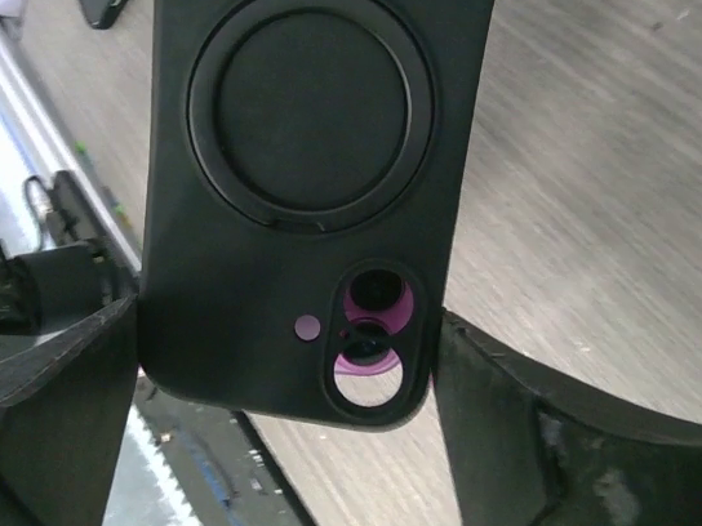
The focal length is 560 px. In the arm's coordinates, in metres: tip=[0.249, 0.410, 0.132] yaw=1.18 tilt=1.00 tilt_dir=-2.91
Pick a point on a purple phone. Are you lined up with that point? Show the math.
Purple phone: at (400, 311)
Going straight down, the gripper lands at: (283, 318)
Error right in the image ≈ 0.031 m
Error up in the image ≈ 0.005 m
Image right, in the arm's axes = (cos(yaw), sin(yaw)) = (cos(1.18), sin(1.18)) = (0.381, 0.925)
Image up, in the arm's axes = (-sin(yaw), cos(yaw)) = (-0.925, 0.381)
Move = error right × image right + error up × image up = 0.031 × (0.381, 0.925) + 0.005 × (-0.925, 0.381) = (0.007, 0.031) m
New position = tip + move = (0.249, 0.410) + (0.007, 0.031) = (0.256, 0.441) m
Distance to move = √(0.007² + 0.031²) = 0.032 m
Lined up (within 0.02 m)? 0.032 ≥ 0.02, so no
